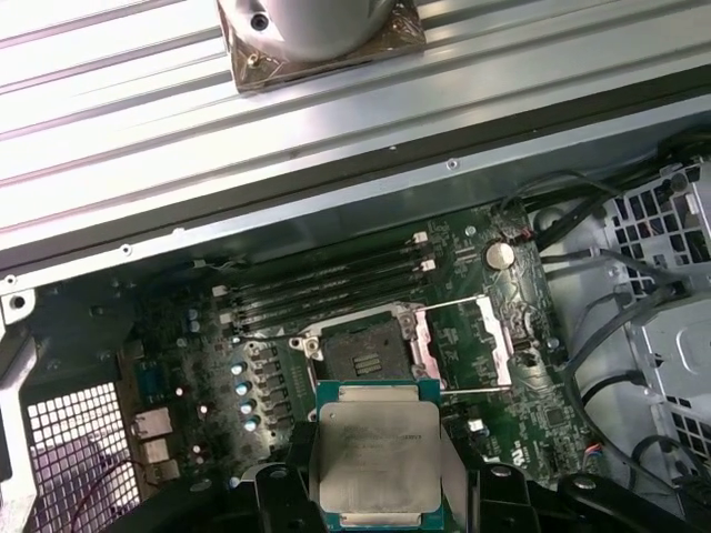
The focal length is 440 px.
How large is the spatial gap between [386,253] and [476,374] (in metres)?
0.109

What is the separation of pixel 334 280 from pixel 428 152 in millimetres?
161

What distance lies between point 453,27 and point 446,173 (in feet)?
0.813

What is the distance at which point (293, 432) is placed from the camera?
149 mm

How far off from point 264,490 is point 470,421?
226 millimetres

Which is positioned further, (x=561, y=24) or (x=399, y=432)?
(x=561, y=24)

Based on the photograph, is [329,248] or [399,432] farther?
[329,248]

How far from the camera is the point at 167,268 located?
27.0 centimetres

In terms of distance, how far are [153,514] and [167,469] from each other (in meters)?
0.238

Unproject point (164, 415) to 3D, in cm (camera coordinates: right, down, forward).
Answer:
(-12.5, 9.6, 29.2)

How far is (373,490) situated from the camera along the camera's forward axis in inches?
6.01

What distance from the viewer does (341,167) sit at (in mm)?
180

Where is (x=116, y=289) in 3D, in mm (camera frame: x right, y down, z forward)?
(-142, 11, 262)

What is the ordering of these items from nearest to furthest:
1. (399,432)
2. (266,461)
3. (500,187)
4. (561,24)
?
(399,432)
(500,187)
(266,461)
(561,24)

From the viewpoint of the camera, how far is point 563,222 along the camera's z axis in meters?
0.333

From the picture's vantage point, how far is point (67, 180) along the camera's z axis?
360 millimetres

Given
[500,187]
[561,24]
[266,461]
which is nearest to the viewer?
[500,187]

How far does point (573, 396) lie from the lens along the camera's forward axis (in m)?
0.304

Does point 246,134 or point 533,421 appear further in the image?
point 246,134

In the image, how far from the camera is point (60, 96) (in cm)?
36.6

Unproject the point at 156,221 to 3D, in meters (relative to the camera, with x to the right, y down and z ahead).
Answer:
(-0.081, -0.020, 0.180)

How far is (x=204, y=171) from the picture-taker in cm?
35.9

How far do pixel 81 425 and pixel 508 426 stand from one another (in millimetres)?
275
